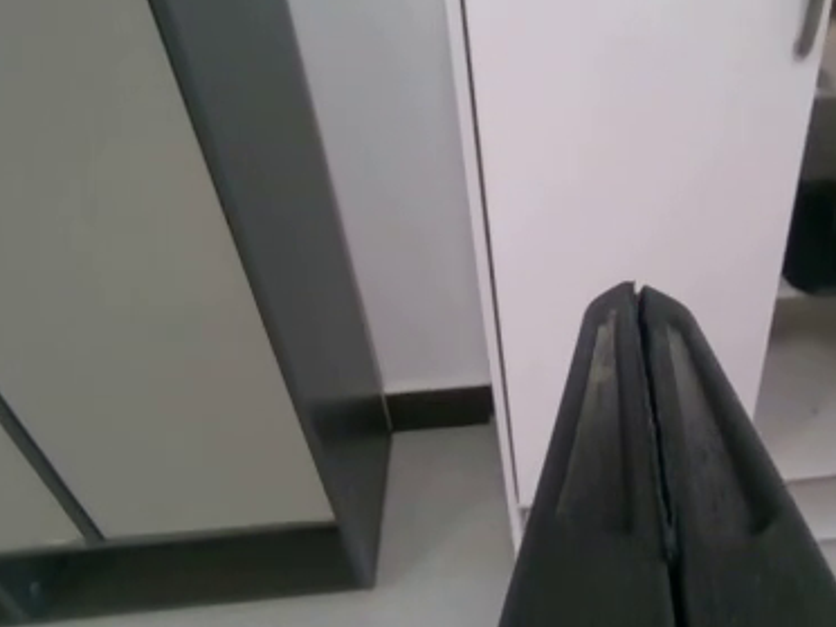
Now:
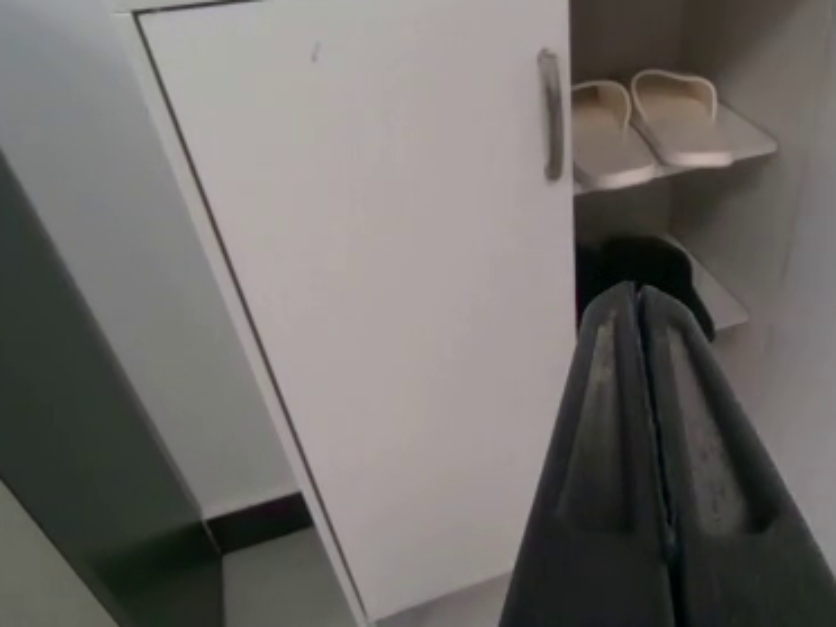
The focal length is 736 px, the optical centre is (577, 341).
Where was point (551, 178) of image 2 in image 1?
[800, 54]
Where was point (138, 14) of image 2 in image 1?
out of view
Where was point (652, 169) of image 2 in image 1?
out of view
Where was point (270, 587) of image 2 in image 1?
[428, 471]
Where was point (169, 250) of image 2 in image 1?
[402, 122]
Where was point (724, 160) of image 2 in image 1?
out of view
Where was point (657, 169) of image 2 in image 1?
out of view
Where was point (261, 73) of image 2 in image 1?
out of view
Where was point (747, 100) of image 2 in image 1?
out of view
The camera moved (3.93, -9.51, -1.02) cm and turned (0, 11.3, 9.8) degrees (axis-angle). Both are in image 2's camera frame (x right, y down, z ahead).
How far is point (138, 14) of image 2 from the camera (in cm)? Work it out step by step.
In image 1: out of view, so can't triangulate
Depth: about 40.4 cm
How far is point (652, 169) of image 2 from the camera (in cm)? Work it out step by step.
In image 1: out of view, so can't triangulate
Depth: about 66.6 cm
